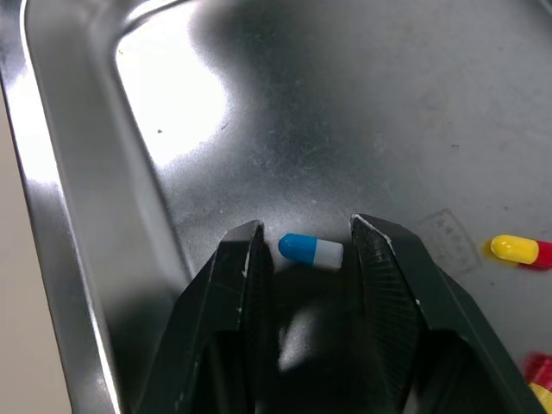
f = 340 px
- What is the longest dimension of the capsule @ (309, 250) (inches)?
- Measured along its longest side, the capsule @ (309, 250) is about 0.8 inches.
